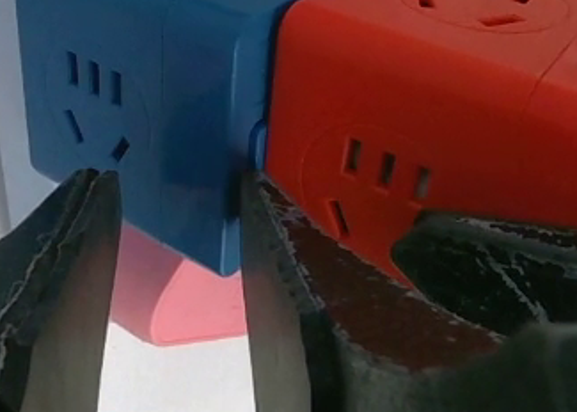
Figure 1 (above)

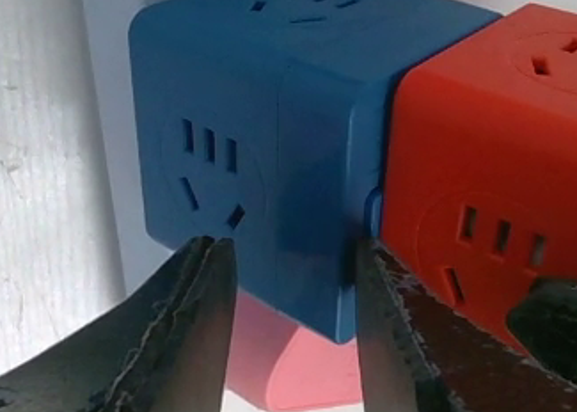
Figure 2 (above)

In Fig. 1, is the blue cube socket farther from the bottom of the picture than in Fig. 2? yes
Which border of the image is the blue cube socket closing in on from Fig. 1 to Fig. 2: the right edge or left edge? right edge
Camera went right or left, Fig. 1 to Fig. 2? left
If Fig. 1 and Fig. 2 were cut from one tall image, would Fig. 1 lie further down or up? down
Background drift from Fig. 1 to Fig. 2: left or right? right
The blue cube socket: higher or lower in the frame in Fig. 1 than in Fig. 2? higher
